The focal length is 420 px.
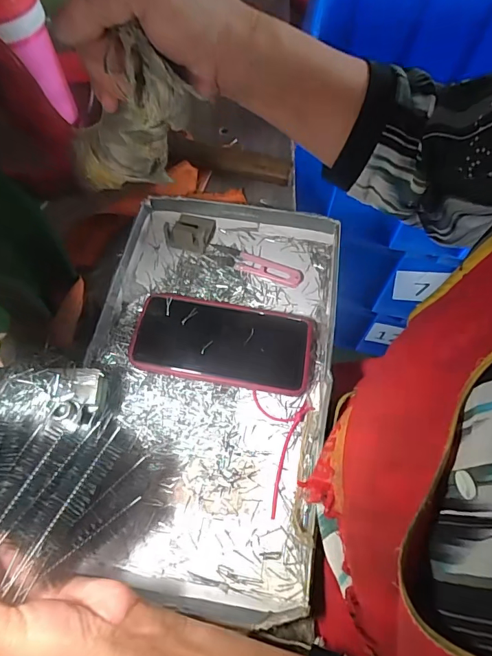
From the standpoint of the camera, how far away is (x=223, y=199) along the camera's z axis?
0.472 m

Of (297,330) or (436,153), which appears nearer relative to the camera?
(436,153)

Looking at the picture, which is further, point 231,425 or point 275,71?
point 231,425

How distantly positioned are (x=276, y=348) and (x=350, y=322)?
66.9 centimetres

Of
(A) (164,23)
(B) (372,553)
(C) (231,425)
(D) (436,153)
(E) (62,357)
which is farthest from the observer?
(C) (231,425)

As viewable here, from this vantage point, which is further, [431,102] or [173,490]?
[173,490]

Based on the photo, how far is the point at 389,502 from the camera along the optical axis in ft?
0.790

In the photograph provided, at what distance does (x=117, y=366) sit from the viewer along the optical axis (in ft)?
1.214

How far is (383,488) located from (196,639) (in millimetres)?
133

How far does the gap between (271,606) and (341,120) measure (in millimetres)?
350

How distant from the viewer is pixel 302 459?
0.353 meters

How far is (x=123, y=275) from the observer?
405 millimetres

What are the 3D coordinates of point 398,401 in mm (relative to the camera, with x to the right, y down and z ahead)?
(90, 44, 245)

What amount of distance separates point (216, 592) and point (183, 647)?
0.087 m

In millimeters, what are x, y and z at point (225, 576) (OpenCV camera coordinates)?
(-15, 187, 313)

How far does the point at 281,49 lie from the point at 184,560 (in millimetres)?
356

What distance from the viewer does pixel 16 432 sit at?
0.271 meters

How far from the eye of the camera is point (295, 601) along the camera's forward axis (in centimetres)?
30.7

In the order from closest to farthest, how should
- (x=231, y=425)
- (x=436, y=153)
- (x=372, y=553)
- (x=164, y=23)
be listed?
(x=164, y=23)
(x=372, y=553)
(x=436, y=153)
(x=231, y=425)

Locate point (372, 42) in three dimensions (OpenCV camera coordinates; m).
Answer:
(0.217, -0.492, 0.716)

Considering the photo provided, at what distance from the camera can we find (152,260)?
44.2 centimetres

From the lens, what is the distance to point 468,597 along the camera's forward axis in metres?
0.173

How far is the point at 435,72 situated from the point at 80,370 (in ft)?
2.639
